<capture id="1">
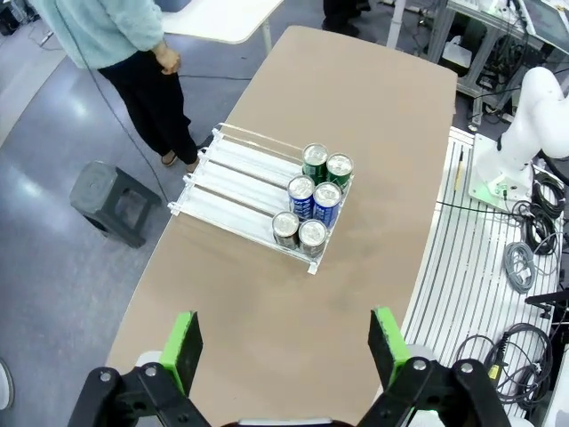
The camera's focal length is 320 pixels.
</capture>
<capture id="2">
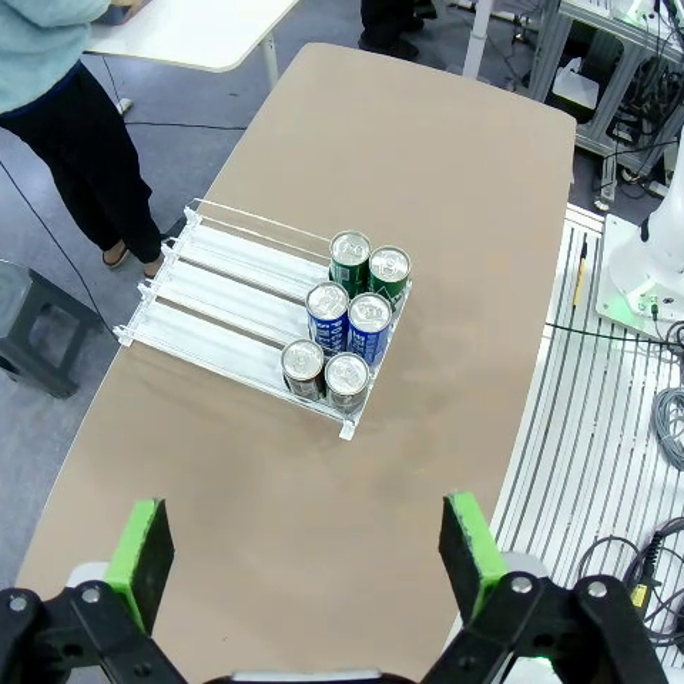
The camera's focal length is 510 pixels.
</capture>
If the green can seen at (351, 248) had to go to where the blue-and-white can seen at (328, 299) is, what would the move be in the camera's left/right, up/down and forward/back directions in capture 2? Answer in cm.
left by 3.0, down by 6.7 and back by 2.4
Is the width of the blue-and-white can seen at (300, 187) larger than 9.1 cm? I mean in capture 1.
no
